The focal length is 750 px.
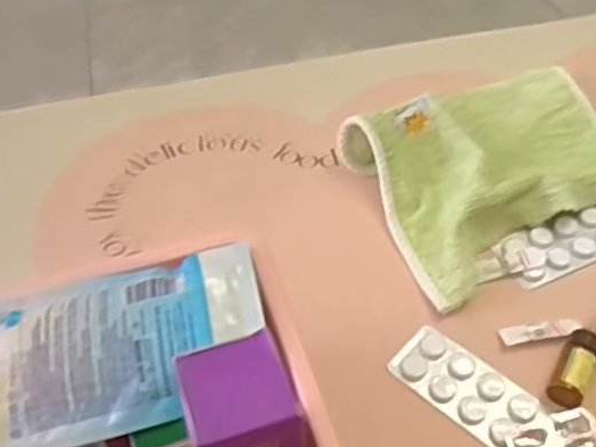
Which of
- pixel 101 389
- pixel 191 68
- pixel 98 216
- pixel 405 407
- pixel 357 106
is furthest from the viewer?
pixel 191 68

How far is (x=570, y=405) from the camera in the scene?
45.5 cm

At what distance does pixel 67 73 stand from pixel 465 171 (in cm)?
90.5

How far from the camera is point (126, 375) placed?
1.181 feet

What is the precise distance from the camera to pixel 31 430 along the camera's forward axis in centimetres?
35.6

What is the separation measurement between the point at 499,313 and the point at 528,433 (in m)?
0.093

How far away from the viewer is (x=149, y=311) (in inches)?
14.84

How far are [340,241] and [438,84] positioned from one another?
0.227 m

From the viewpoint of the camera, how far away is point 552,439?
0.436m

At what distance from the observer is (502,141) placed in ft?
2.009

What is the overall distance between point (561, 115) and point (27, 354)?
452mm

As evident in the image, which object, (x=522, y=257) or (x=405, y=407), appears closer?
(x=405, y=407)

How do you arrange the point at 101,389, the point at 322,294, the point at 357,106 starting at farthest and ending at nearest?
the point at 357,106, the point at 322,294, the point at 101,389

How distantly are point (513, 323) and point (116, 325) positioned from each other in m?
0.272

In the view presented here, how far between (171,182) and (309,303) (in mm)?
161

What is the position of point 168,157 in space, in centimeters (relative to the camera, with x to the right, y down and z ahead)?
(-10.5, -5.4, 61.4)

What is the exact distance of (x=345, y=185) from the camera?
588 millimetres

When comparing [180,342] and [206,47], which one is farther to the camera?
[206,47]

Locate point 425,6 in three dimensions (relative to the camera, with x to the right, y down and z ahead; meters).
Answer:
(0.279, -0.473, 1.623)

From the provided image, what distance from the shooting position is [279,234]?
55.9cm

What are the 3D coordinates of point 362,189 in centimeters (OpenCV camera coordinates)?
(5.0, -2.7, 58.5)

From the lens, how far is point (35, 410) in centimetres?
35.9

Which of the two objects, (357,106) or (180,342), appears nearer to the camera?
(180,342)
